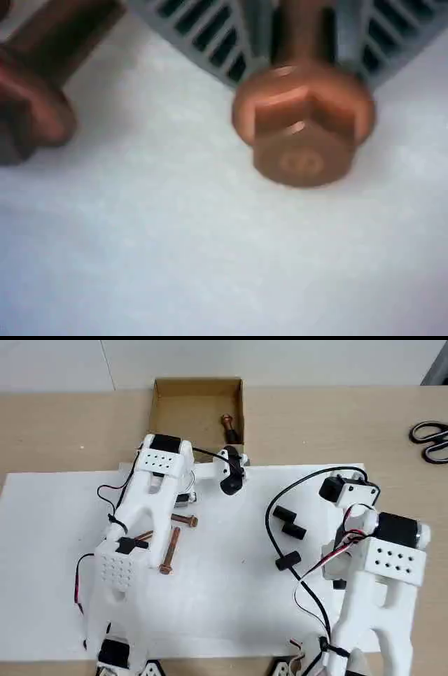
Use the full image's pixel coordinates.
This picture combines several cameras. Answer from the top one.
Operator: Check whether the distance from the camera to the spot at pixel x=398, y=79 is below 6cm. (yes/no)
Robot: No.
